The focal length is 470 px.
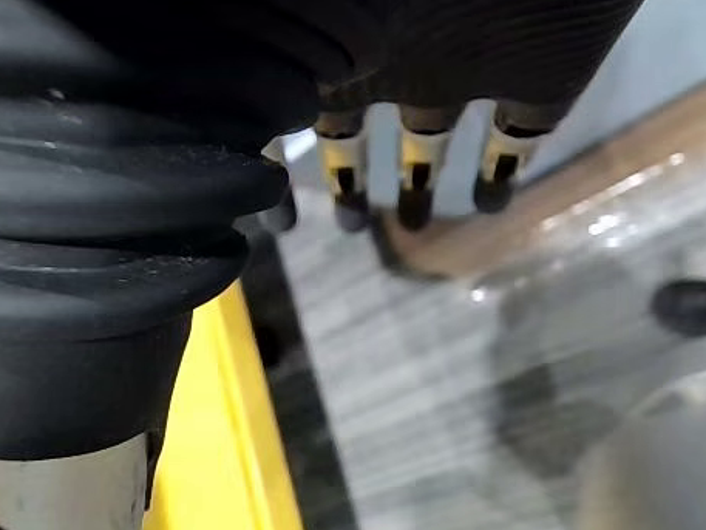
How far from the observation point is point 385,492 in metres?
0.63

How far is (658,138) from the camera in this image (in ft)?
1.44

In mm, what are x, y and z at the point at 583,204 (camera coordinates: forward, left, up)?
(536, -262, 68)

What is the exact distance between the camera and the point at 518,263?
0.58 m

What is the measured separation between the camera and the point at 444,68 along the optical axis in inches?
3.48

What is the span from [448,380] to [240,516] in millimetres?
294

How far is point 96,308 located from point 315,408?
2.225ft

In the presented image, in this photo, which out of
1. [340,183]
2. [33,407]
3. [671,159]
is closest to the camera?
[33,407]

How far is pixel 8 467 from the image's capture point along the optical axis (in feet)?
0.20

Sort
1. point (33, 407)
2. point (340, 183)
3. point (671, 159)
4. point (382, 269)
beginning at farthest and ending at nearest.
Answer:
point (382, 269)
point (671, 159)
point (340, 183)
point (33, 407)

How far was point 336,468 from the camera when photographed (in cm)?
67.1

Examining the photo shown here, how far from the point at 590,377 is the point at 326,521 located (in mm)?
417

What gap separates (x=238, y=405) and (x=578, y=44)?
0.53m

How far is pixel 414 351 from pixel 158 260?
1.945 ft

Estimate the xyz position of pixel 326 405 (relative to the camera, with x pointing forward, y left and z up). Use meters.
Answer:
(0.689, 0.038, -0.210)

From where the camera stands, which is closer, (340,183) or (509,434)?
(340,183)

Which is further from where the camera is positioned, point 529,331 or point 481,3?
point 529,331

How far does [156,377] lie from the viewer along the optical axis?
0.07m

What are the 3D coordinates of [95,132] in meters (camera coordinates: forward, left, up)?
(0.050, 0.027, 0.014)

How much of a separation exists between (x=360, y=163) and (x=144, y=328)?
10.1cm

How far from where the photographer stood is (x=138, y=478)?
3.00 inches

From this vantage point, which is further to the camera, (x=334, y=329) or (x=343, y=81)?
(x=334, y=329)

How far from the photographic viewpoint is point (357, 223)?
0.663 feet
